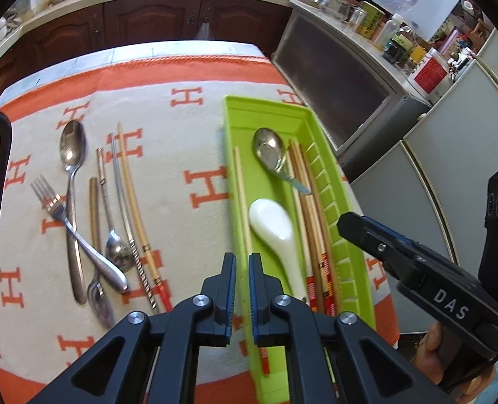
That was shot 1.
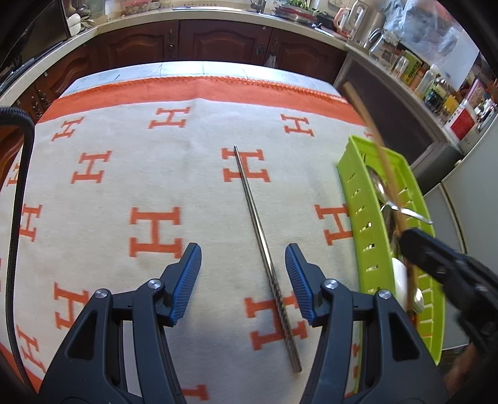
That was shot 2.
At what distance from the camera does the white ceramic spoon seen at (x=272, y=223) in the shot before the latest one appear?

approx. 19.7 centimetres

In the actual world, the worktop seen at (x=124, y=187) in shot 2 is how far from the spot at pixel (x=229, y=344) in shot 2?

approx. 16.5 centimetres

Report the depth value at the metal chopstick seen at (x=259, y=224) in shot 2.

approx. 16.3 centimetres

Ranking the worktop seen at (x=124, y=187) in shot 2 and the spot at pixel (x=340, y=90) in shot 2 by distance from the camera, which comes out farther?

the spot at pixel (x=340, y=90) in shot 2

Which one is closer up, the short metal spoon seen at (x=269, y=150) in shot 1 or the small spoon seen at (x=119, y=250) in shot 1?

the small spoon

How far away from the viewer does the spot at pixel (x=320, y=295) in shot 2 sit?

approx. 7.2 centimetres

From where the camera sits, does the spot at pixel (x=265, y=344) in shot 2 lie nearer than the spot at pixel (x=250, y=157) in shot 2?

yes

